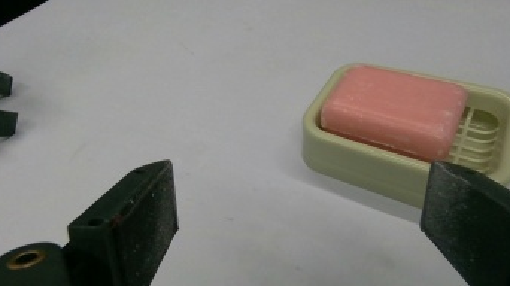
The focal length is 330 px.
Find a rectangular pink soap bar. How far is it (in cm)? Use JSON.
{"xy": [392, 113], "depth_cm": 18.6}
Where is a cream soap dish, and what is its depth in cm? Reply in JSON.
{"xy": [500, 112], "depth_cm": 20.2}
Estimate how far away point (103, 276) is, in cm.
6.5
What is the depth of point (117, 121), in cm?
28.9
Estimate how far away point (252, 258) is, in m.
0.190
